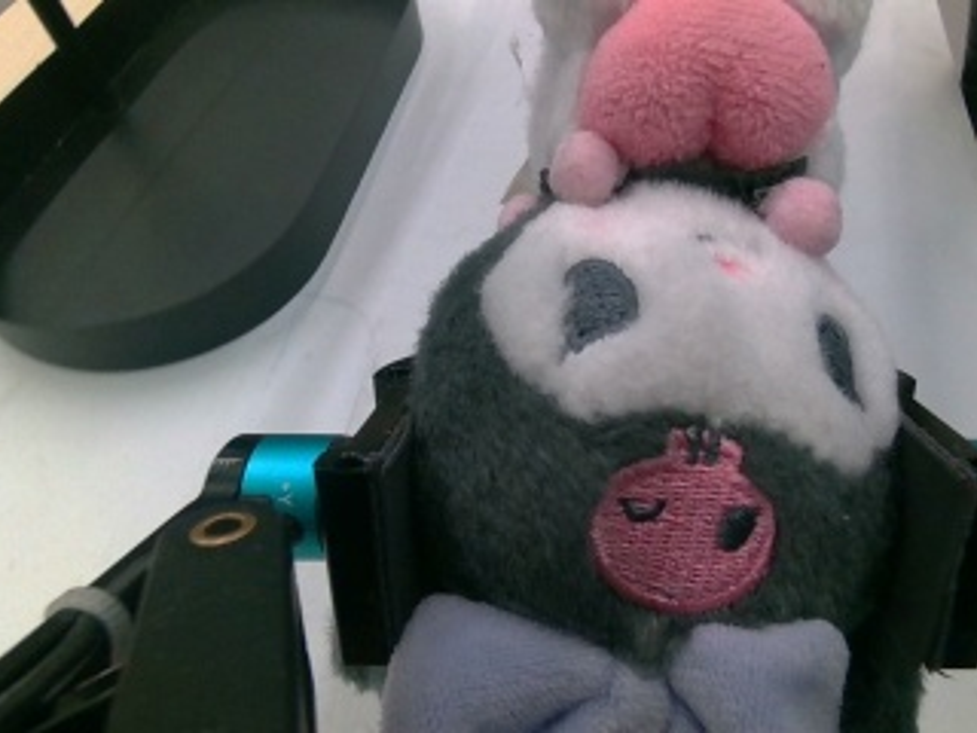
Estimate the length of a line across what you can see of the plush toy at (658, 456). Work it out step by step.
True span ≈ 4.7 cm
Edge pixels: (415, 454), (885, 458)
Span in the image = √((885 - 415)² + (458 - 454)²) = 470 px
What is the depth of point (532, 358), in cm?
6.0
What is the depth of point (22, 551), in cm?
21.9
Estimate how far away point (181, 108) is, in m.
0.340
